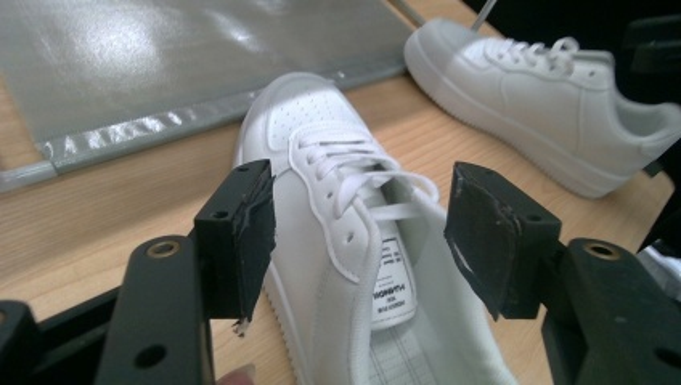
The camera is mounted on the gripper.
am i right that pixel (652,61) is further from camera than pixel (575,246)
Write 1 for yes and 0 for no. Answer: 1
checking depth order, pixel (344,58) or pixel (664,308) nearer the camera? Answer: pixel (664,308)
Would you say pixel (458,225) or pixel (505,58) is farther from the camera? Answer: pixel (505,58)
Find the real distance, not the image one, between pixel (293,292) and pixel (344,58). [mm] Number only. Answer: 288
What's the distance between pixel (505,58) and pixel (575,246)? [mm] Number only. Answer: 331
